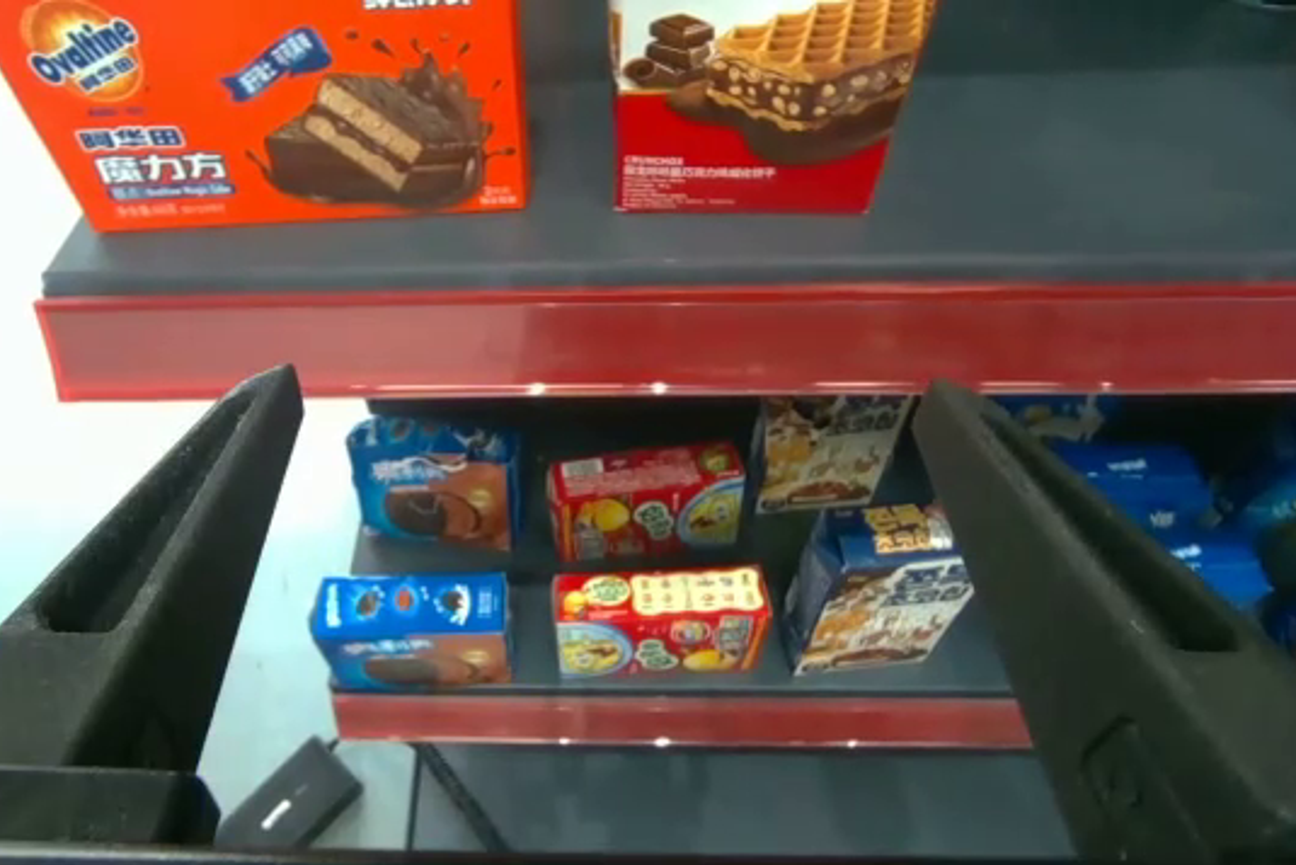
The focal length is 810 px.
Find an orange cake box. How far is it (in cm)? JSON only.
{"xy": [231, 110], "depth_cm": 27.3}
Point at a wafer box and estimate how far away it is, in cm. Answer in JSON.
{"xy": [764, 83], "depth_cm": 26.1}
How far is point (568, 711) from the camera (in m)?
0.59
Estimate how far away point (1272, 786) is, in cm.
6.8
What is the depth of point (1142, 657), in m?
0.08
